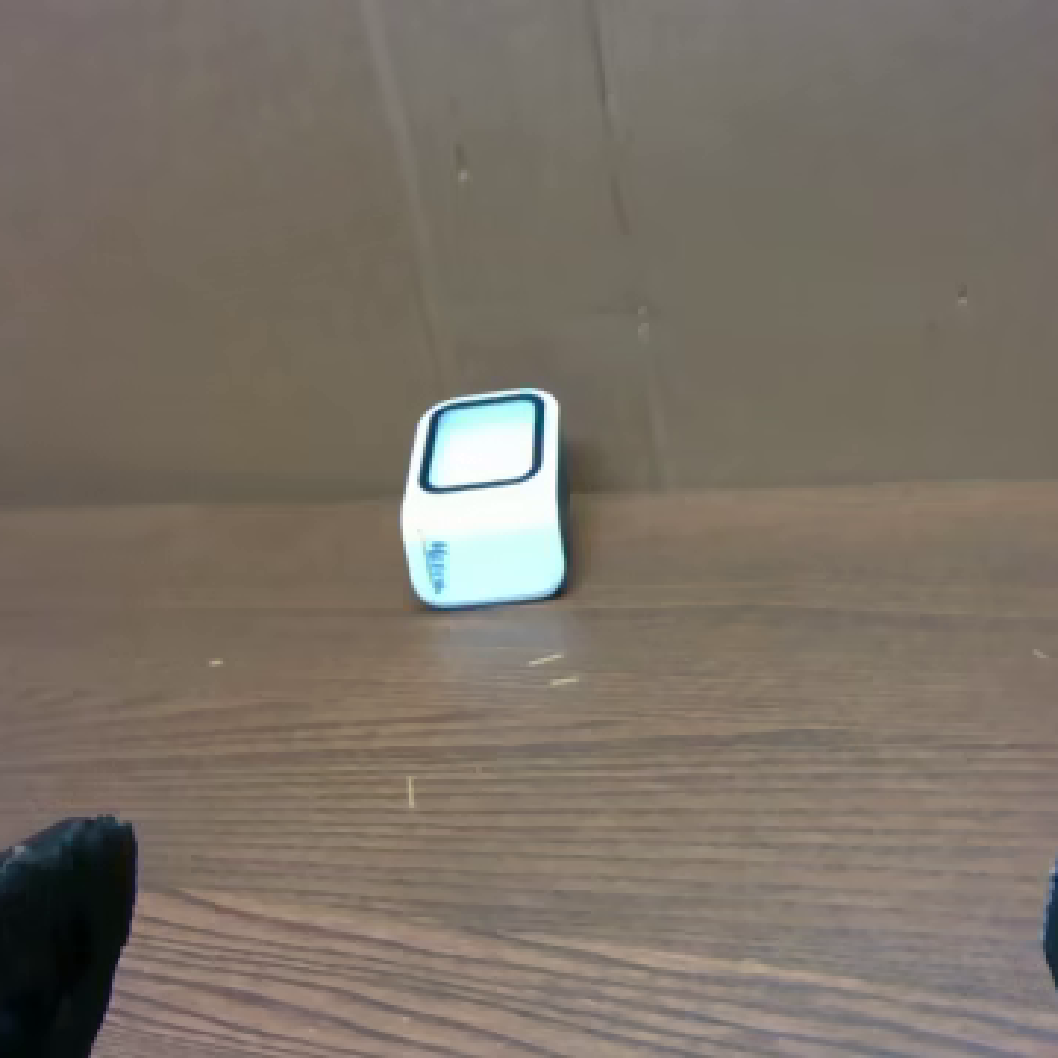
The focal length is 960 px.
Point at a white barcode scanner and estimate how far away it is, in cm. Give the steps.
Position in the image: (483, 501)
Edges: (405, 506), (566, 491)
Span in the image = √((566 − 405)² + (506 − 491)²) = 162 px
Physical span ≈ 9.2 cm
Distance from the camera = focal length × physical span / span in the image = 960 × 9.2 / 162 = 54.5 cm
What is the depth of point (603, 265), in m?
0.61
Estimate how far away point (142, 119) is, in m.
0.67
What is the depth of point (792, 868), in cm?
33.7
